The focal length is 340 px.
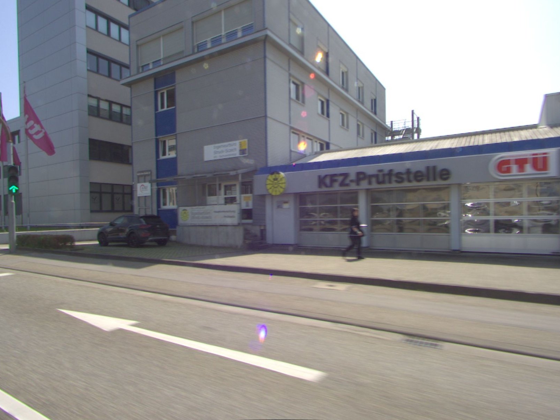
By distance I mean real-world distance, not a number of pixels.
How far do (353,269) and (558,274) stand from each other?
4880mm

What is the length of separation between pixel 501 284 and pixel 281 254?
8.05 m

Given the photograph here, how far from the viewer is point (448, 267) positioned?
9.55 meters

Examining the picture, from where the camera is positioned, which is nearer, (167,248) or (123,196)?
(167,248)

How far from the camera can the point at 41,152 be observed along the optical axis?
28468mm

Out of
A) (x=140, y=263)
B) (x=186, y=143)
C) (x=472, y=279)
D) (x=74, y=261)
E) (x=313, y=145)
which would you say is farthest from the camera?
(x=313, y=145)

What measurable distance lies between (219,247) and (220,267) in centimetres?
780

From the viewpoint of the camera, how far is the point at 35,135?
2360cm

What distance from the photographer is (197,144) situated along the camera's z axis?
19.6m

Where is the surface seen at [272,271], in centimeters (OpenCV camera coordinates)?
(-19, 140, 805)

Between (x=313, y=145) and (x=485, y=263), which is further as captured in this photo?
(x=313, y=145)

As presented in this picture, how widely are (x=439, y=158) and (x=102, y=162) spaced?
24.9m

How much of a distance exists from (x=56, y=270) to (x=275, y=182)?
9.41 m

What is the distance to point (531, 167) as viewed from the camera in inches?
439

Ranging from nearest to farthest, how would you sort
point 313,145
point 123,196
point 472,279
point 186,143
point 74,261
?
point 472,279, point 74,261, point 186,143, point 313,145, point 123,196

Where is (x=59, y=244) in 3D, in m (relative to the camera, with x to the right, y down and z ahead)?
(-8.92, 1.34, 13.85)

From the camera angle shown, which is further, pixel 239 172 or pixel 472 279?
pixel 239 172

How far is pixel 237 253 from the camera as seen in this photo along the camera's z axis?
14100mm

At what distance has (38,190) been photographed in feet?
94.6

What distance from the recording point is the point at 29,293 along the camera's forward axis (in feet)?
22.9

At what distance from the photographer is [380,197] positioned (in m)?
23.7

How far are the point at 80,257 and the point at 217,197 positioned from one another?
8300mm

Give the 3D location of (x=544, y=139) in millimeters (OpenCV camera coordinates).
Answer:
(10123, -2604, 13225)
